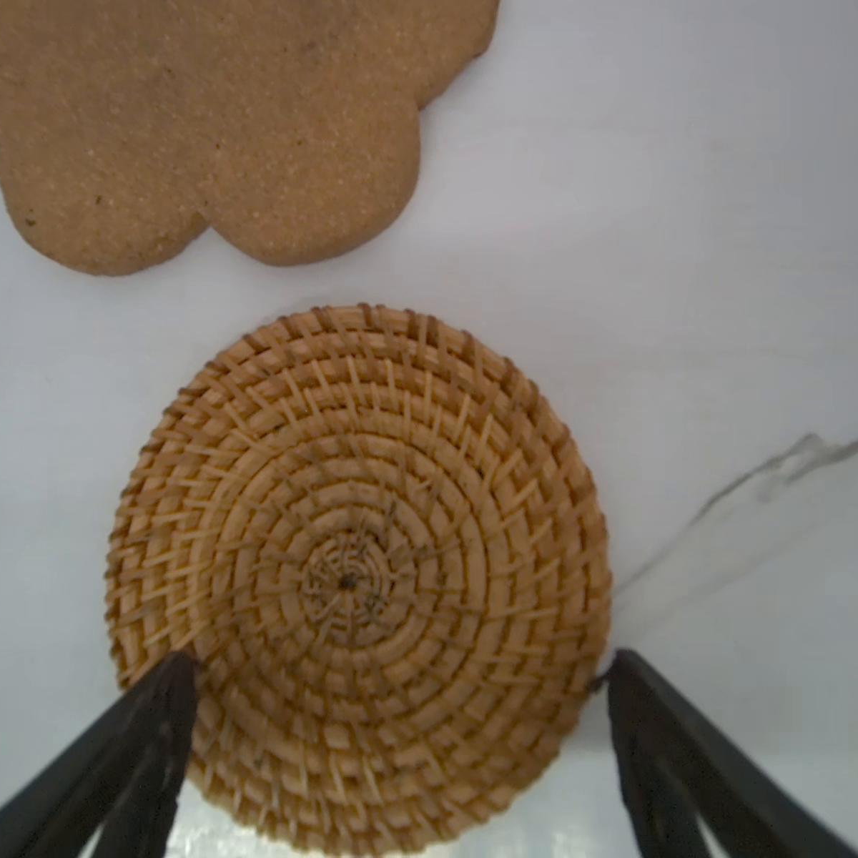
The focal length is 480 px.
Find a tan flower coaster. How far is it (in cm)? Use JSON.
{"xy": [167, 117], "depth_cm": 10.4}
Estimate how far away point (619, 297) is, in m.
0.105
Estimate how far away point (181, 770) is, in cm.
9.0
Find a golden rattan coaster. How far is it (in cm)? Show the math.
Position in the image: (358, 531)
Edges: (207, 366), (516, 793)
Size in pixels = sqrt((516 - 207)^2 + (793 - 366)^2) = 527 px
Actual size ≈ 10.4 cm
Distance from the camera = focal length * actual size / size in pixels = 480 * 10.4 / 527 = 9.5 cm
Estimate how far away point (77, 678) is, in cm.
10.6
